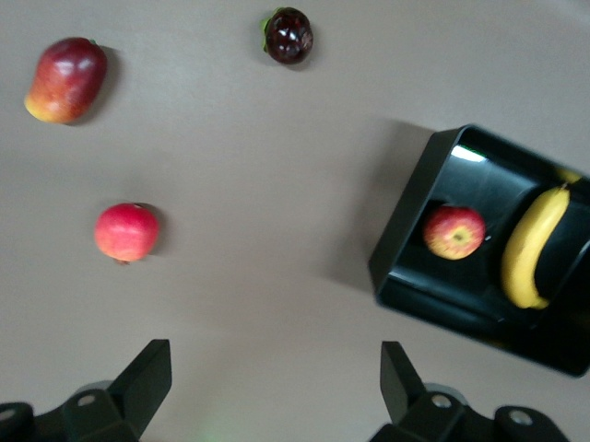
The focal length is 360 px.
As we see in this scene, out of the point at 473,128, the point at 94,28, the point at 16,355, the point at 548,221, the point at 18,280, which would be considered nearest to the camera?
the point at 473,128

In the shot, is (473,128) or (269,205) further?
(269,205)

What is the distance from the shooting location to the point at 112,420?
9.1 cm

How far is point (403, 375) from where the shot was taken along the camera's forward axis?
12.2 centimetres

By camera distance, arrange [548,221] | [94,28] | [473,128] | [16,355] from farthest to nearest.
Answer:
[16,355]
[548,221]
[94,28]
[473,128]

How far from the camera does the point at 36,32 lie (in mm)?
452

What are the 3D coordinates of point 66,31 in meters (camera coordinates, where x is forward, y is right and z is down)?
(0.452, -0.295, -0.247)

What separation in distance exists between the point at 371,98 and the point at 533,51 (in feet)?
0.710

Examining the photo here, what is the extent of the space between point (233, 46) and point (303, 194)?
0.707 ft

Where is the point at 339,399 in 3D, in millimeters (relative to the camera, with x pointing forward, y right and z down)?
(617, 72, 303)

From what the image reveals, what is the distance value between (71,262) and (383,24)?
1.839 ft

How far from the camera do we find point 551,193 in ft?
1.616

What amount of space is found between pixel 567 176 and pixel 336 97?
30.9 centimetres

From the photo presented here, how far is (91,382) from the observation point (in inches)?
23.79

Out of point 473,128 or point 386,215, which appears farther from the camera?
point 386,215

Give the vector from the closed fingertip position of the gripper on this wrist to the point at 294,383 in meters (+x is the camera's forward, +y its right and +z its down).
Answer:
(0.442, 0.005, 0.208)

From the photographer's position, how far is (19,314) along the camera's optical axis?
1.857ft

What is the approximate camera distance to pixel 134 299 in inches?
22.05

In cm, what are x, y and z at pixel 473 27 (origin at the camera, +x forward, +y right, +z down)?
(45.4, 22.5, -25.4)

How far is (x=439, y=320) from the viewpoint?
483 mm

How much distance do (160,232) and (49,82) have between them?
229mm

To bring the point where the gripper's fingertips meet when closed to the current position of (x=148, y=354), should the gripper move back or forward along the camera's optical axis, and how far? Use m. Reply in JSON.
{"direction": "back", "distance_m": 0.031}

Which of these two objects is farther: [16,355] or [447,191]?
[16,355]

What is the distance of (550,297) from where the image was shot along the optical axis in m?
0.563

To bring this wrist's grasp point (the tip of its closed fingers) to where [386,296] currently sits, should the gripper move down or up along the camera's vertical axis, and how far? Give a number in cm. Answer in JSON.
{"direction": "down", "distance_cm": 3.3}

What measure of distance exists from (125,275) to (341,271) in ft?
1.090

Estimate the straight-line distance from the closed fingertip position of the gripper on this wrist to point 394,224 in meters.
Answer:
0.369
